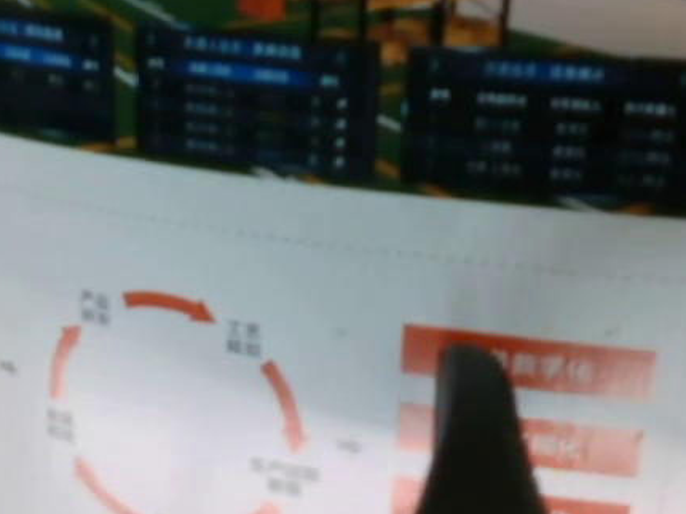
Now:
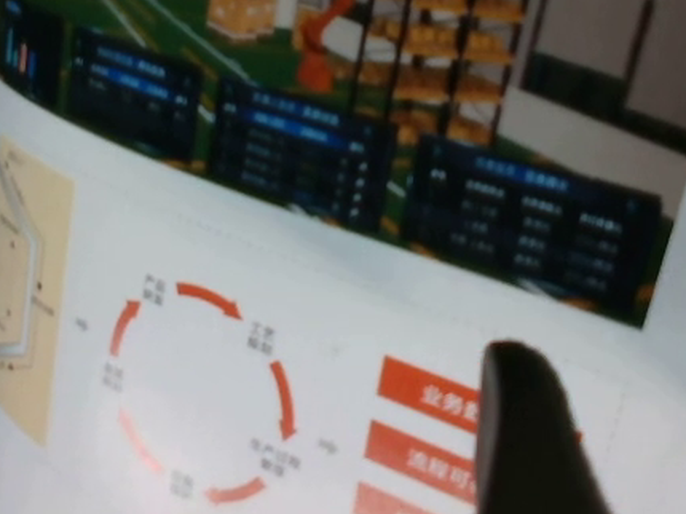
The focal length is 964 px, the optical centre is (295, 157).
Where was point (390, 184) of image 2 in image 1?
[380, 118]
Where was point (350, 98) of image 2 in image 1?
[311, 20]
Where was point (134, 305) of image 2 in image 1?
[73, 331]
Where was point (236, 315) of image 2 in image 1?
[207, 317]
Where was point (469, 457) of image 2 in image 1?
[526, 416]
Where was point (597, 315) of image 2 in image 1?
[661, 222]
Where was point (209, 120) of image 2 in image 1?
[131, 83]
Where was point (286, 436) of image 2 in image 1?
[295, 446]
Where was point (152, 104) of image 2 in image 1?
[53, 77]
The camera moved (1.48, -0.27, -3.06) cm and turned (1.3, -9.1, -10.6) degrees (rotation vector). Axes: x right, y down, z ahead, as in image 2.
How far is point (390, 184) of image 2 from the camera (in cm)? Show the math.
Same point in image 1: (380, 118)
Lens distortion: small
With the camera's turn undone = (380, 118) rotated by (-1.3, 9.1, 10.6) degrees = (541, 170)
Shift in x = 541 - 390 = 151 px
Pixels from centre = 541 - 295 = 246 px
Depth = (focal length * move right - pixels from centre * move ahead) / shift = (964 * 1.48 - 246 * (-3.06)) / 151 = (1426.72 - (-752.76)) / 151 = 2179.48 / 151 = 14.4 cm
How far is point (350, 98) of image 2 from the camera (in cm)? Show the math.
Same point in image 1: (311, 20)
Lens distortion: small
With the camera's turn undone = (311, 20) rotated by (-1.3, 9.1, 10.6) degrees = (488, 60)
Shift in x = 488 - 350 = 138 px
Pixels from centre = 488 - 295 = 193 px
Depth = (focal length * move right - pixels from centre * move ahead) / shift = (964 * 1.48 - 193 * (-3.06)) / 138 = (1426.72 - (-590.58)) / 138 = 2017.3 / 138 = 14.6 cm
